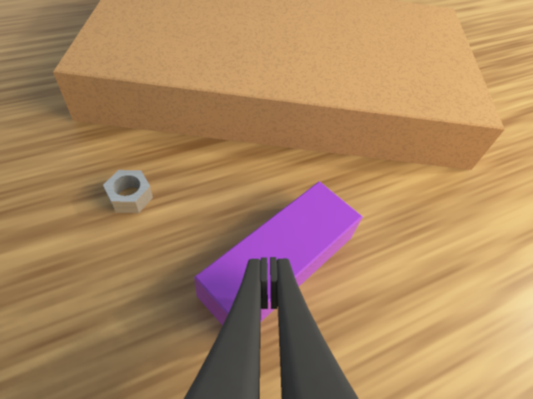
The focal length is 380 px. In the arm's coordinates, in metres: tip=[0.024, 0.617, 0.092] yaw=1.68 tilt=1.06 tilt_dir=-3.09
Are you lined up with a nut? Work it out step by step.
Nut: at (125, 183)
Going straight down, the gripper lands at: (265, 285)
Error right in the image ≈ -0.070 m
Error up in the image ≈ 0.061 m
Image right, in the arm's axes = (cos(yaw), sin(yaw)) = (cos(1.68), sin(1.68)) = (-0.109, 0.994)
Image up, in the arm's axes = (-sin(yaw), cos(yaw)) = (-0.994, -0.109)
Move = error right × image right + error up × image up = -0.070 × (-0.109, 0.994) + 0.061 × (-0.994, -0.109) = (-0.053, -0.076) m
Goal = tip + move = (0.024, 0.617) + (-0.053, -0.076) = (-0.029, 0.541) m
Distance to move = √((-0.053)² + (-0.076)²) = 0.093 m
Lined up (within 0.02 m)? 0.093 ≥ 0.02, so no
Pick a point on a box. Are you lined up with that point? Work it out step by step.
Box: at (286, 76)
Going straight down, the gripper lands at: (265, 285)
Error right in the image ≈ 0.012 m
Error up in the image ≈ 0.117 m
Image right, in the arm's axes = (cos(yaw), sin(yaw)) = (cos(1.68), sin(1.68)) = (-0.109, 0.994)
Image up, in the arm's axes = (-sin(yaw), cos(yaw)) = (-0.994, -0.109)
Move = error right × image right + error up × image up = 0.012 × (-0.109, 0.994) + 0.117 × (-0.994, -0.109) = (-0.118, -0.001) m
Goal = tip + move = (0.024, 0.617) + (-0.118, -0.001) = (-0.094, 0.616) m
Distance to move = √((-0.118)² + (-0.001)²) = 0.118 m
Lined up (within 0.02 m)? 0.118 ≥ 0.02, so no
